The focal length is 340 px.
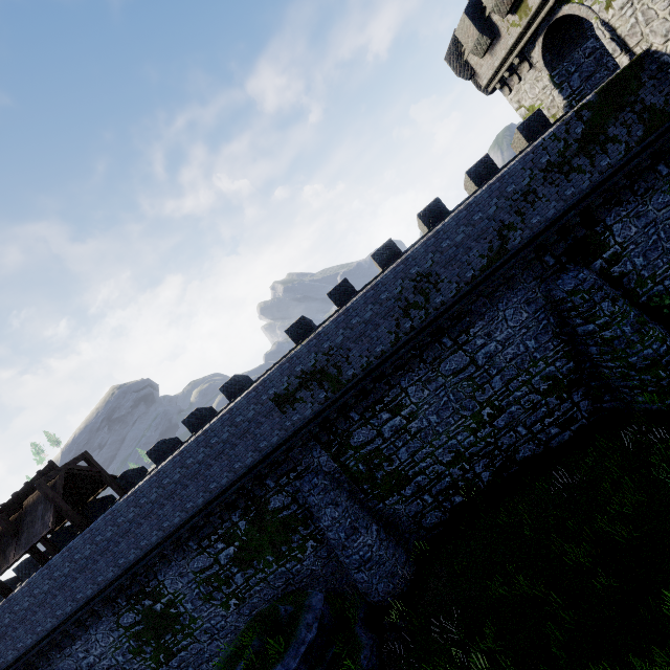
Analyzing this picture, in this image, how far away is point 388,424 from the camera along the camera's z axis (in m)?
14.4

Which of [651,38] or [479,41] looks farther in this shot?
[479,41]

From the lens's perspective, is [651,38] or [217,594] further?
[217,594]

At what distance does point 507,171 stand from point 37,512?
1034 inches

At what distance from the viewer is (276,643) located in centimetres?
1217

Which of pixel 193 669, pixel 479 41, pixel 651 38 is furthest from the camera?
pixel 193 669

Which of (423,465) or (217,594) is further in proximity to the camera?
(217,594)

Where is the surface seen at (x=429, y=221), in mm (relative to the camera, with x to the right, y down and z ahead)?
(4724, -5663, 16703)

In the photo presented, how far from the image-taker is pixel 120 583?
15852mm

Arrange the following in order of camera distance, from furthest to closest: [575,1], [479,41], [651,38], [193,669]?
1. [193,669]
2. [479,41]
3. [575,1]
4. [651,38]

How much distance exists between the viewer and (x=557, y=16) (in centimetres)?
1305

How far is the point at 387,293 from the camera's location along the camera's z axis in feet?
43.1

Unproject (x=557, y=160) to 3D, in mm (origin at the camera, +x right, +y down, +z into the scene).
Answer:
(8047, -6305, 12117)

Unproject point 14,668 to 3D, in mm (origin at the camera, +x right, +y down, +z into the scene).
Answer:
(-16163, 16796, 16875)

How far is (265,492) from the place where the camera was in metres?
15.2

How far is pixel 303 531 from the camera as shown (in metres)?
15.4

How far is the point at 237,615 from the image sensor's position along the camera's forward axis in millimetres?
16250

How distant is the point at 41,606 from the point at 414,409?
20.2 m

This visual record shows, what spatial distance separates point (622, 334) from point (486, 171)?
946 centimetres

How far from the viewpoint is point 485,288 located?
42.8ft

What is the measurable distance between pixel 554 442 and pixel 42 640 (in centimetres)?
2603

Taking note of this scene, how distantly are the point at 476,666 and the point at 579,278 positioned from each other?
13.0 meters

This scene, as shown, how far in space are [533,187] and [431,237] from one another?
4.00 metres
